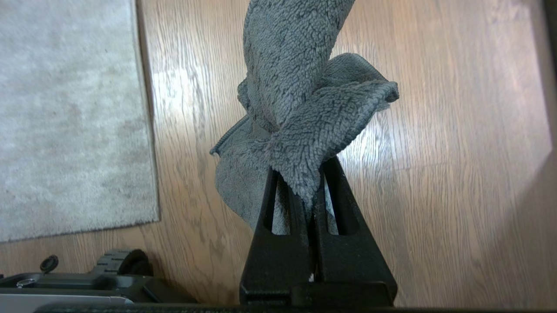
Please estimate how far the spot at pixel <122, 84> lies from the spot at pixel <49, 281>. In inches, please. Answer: roughly 16.2 inches
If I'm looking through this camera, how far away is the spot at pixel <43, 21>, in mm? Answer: roughly 639 millimetres
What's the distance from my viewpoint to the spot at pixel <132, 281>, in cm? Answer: roughly 42.6 centimetres
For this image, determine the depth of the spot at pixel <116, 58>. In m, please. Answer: roughly 0.632 metres
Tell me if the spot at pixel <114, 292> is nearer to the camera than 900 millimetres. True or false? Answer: true
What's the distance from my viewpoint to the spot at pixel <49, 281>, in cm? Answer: roughly 40.4 centimetres
